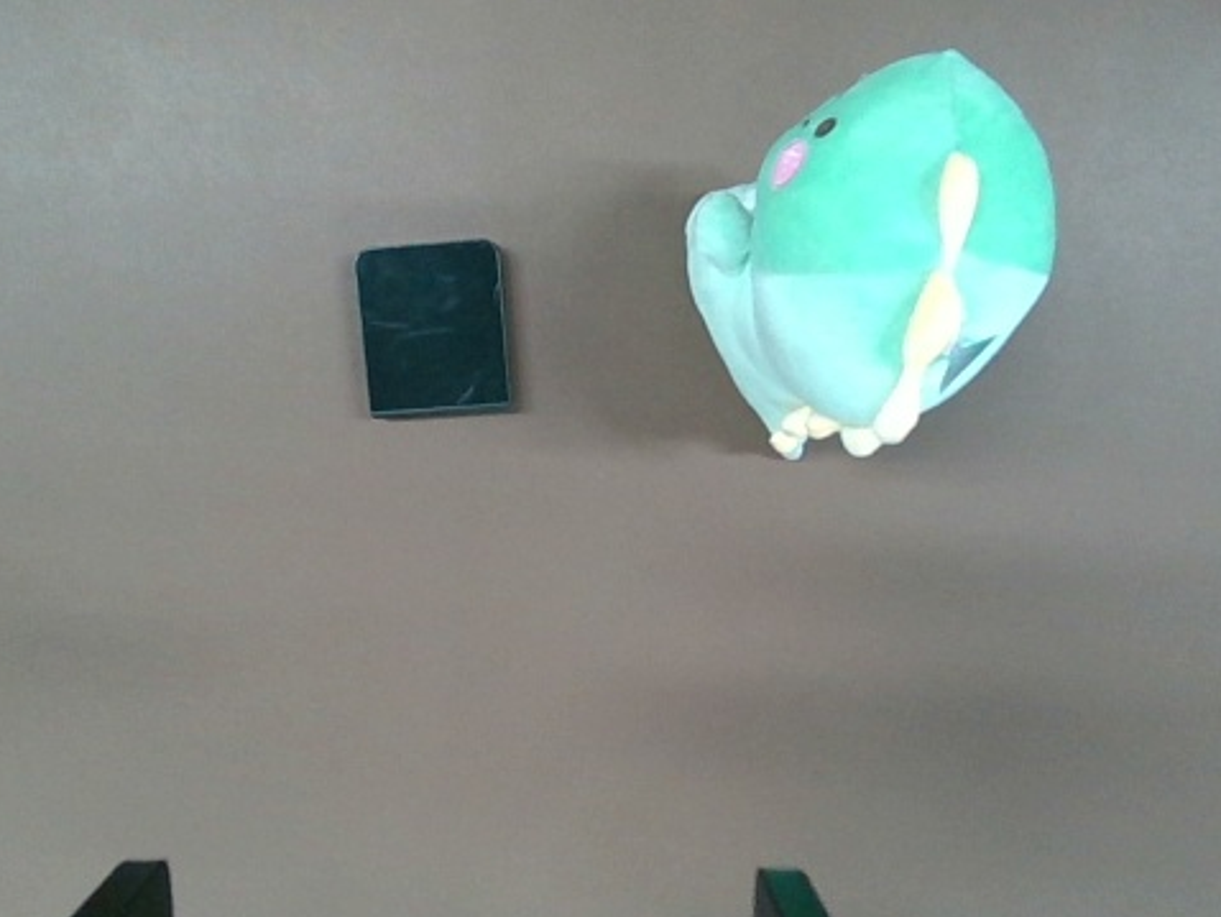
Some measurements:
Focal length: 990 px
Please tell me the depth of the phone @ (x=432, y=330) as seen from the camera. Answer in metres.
0.498
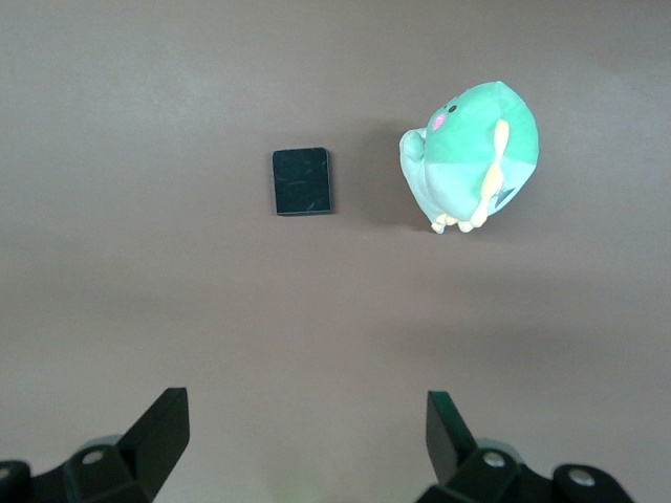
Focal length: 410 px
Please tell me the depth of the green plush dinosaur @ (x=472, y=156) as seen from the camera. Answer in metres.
0.354
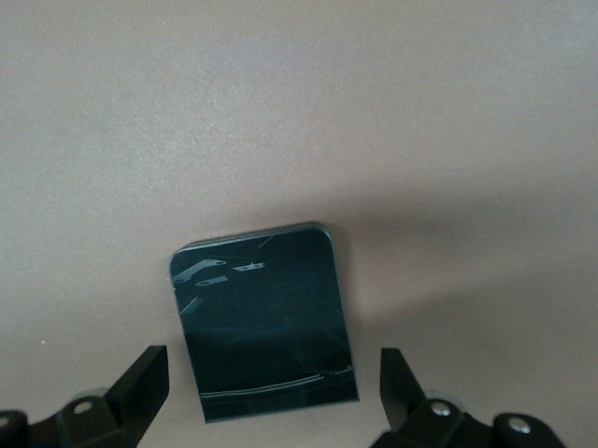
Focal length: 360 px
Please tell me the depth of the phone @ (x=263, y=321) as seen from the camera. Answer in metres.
0.160
